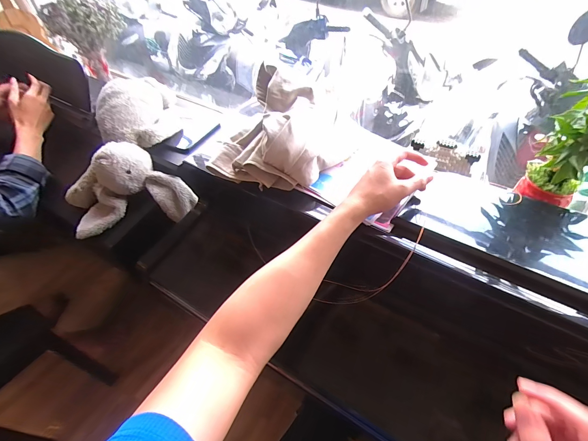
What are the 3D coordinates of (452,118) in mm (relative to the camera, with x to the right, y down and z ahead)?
(966, -613, 1758)

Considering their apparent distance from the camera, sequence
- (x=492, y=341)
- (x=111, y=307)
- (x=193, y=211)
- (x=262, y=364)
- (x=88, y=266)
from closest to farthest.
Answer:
(x=262, y=364) < (x=492, y=341) < (x=193, y=211) < (x=88, y=266) < (x=111, y=307)

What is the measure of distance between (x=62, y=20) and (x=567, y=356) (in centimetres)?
152.9

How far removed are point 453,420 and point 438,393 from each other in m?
0.045

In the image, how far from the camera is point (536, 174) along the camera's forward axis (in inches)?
21.15

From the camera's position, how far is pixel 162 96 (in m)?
0.854

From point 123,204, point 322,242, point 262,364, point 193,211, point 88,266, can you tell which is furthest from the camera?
point 88,266

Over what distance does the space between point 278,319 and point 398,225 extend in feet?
0.743

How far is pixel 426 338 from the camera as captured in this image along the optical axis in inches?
21.62

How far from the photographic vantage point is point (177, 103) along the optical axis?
3.075 ft

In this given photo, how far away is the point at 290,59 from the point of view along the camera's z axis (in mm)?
1764

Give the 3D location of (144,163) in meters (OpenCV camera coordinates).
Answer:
(-0.340, -0.128, 0.717)

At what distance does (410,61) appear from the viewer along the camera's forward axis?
4.107ft

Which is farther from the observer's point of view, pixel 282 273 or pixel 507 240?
pixel 507 240

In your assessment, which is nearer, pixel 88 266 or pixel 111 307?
pixel 88 266

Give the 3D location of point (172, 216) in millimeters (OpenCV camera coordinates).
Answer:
(-287, -8, 733)

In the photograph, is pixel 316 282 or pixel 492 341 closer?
pixel 316 282

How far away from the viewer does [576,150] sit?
1.474 ft

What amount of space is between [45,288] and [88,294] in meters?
0.188

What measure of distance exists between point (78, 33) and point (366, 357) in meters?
1.345

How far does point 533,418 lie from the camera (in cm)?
22.0

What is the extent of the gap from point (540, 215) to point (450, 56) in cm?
106.1

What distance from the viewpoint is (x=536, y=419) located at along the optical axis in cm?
21.9
